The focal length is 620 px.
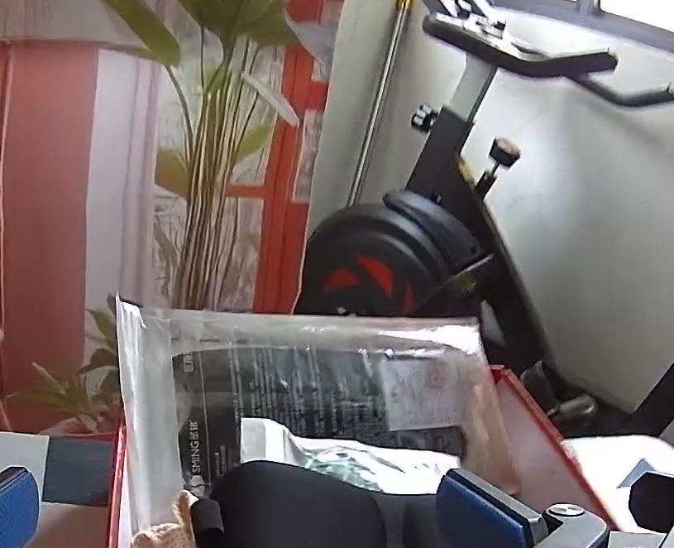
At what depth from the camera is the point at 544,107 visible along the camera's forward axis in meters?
1.252

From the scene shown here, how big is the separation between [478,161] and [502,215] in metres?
0.248

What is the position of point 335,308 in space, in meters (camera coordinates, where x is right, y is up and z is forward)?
(-0.003, -0.073, 1.329)

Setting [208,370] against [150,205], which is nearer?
[208,370]

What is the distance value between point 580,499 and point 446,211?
0.804 meters

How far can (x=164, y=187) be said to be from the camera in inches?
30.89

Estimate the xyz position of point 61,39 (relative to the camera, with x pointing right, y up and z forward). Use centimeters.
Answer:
(-29.5, 26.9, 60.5)

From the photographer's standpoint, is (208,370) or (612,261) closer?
(208,370)

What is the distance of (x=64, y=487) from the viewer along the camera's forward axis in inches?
17.43

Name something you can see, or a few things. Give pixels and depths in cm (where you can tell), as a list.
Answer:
- red box [547, 459]: 42.5 cm
- large clear packet [312, 382]
- black sleep mask [312, 540]: 29.5 cm

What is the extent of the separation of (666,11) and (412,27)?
62.4cm

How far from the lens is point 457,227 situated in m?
1.124

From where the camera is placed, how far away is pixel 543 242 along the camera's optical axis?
51.31 inches

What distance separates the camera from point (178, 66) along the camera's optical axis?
2.396 feet

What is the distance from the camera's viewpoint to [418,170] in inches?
45.95

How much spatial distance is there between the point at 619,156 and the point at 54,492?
115.0 centimetres

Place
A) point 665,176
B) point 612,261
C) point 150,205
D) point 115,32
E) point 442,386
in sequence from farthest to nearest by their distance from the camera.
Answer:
point 612,261
point 665,176
point 150,205
point 115,32
point 442,386

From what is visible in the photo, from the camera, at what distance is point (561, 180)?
4.116ft
